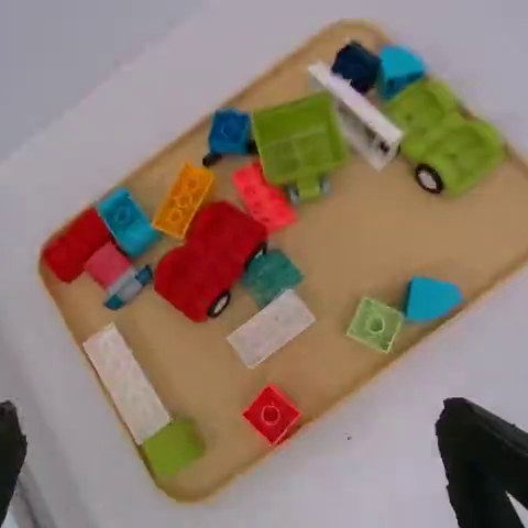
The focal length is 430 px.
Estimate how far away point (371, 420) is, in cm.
32.1
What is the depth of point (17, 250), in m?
0.42
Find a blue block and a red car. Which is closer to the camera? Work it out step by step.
Blue block: pixel (431, 297), depth: about 30.1 cm
Red car: pixel (196, 274), depth: about 34.8 cm
Compare the depths: 30.1 < 34.8
Answer: blue block
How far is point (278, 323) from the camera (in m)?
0.34
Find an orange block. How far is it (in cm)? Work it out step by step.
Pixel: (174, 215)
Endpoints: (165, 232), (201, 167)
Size in pixels = sqrt((201 - 165)^2 + (232 - 167)^2) = 74 px
Actual size: about 6.4 cm
Depth = focal length * actual size / size in pixels = 430 * 6.4 / 74 = 37.2 cm
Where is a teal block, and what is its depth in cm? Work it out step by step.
Pixel: (272, 274)
Endpoints: (249, 291), (291, 261)
Size in pixels = sqrt((291 - 249)^2 + (291 - 261)^2) = 52 px
Actual size: about 4.2 cm
Depth = focal length * actual size / size in pixels = 430 * 4.2 / 52 = 34.7 cm
